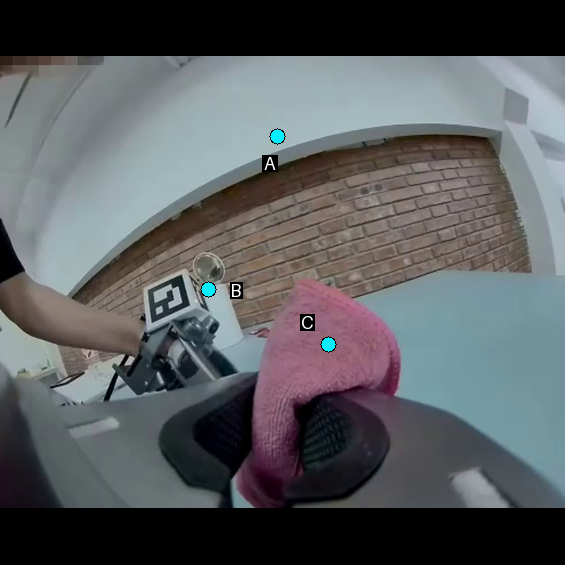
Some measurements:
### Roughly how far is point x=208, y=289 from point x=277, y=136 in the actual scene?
663 mm

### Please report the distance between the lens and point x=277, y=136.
591 mm

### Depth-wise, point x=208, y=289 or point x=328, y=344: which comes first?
point x=328, y=344

